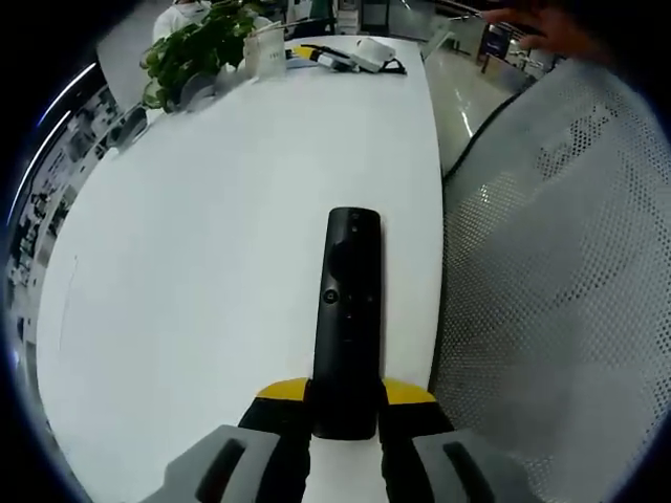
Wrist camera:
Estimate the distance from the camera to the point at (198, 167).
Looking through the camera, the point at (198, 167) is about 20.9 cm away.
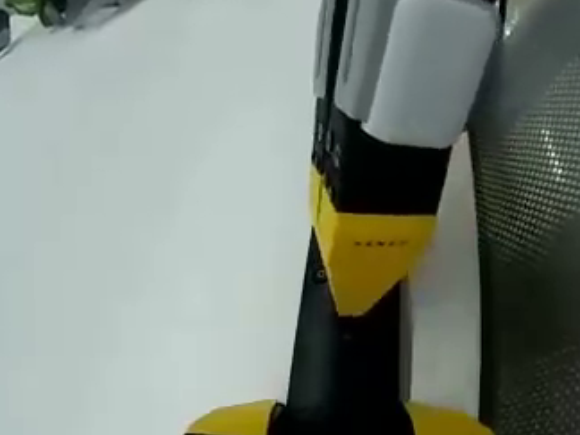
Estimate the distance from the camera to the point at (169, 301).
Looking through the camera, the point at (169, 301) is about 15.9 cm away.
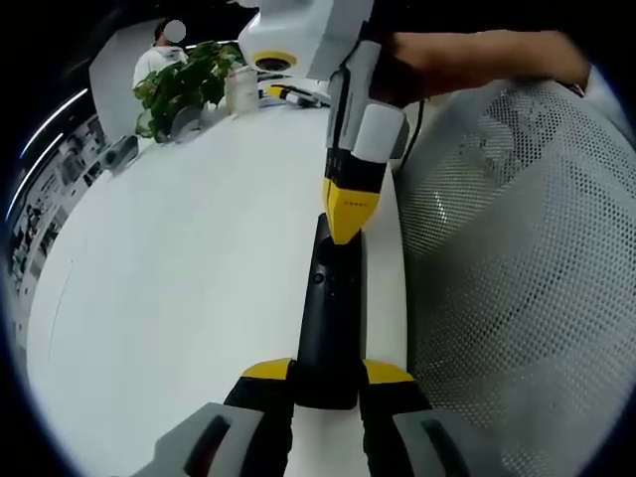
Estimate the distance from the camera to the point at (409, 267).
Looking through the camera, the point at (409, 267) is about 17.5 cm away.
